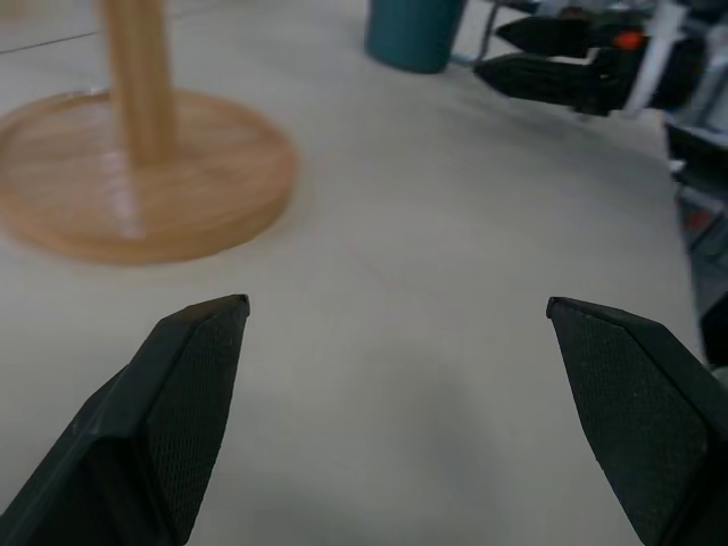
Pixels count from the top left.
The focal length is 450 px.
Q1. If I'm looking through this camera, how far away is the surface at (254, 246)? Give it in m. Tell me briefly.
A1. The surface at (254, 246) sits about 0.186 metres away.

Q2. how far apart the surface at (254, 246) and the surface at (120, 211)
Give it in m. Tell me briefly.
A2. About 0.054 metres, straight-line.

Q3. Of the surface at (32, 241) and the surface at (614, 65), which sits deeper in the scene? Tell me briefly.
A3. The surface at (614, 65), I'd say.

